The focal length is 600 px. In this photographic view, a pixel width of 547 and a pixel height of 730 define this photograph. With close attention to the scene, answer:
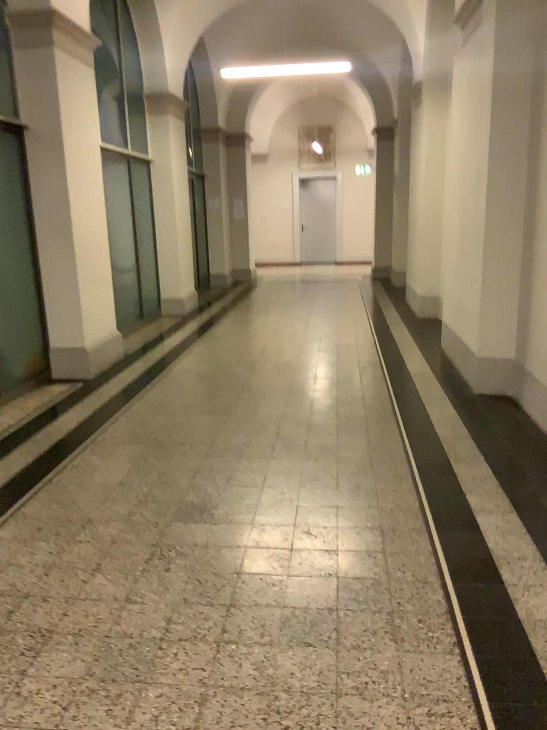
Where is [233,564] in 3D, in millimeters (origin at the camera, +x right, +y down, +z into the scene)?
(-162, 867, 2521)

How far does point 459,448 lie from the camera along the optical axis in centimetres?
366

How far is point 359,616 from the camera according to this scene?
2.17 meters

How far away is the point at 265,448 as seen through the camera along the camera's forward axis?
375cm

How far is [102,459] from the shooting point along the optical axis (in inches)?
144

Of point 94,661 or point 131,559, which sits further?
point 131,559

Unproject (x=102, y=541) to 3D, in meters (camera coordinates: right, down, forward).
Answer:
(-0.77, 0.83, 2.72)

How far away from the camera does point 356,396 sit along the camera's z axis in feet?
15.4

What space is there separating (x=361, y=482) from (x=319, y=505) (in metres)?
0.35

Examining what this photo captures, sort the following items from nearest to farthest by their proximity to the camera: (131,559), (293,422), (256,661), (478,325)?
(256,661)
(131,559)
(293,422)
(478,325)

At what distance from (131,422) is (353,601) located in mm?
2454

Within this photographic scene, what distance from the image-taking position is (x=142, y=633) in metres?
2.12

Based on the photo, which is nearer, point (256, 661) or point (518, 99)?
point (256, 661)

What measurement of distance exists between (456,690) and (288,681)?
51 centimetres

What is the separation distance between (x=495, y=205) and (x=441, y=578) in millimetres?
3091

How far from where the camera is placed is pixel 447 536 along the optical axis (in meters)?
2.67

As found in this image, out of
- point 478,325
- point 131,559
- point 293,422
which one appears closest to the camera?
point 131,559

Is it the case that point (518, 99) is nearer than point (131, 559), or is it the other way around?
point (131, 559)

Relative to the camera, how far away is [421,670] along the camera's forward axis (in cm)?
191

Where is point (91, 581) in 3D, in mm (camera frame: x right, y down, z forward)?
(-729, 903, 2426)

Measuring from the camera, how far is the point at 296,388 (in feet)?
16.2

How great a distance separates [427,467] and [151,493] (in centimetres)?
153

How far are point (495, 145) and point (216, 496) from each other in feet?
10.5
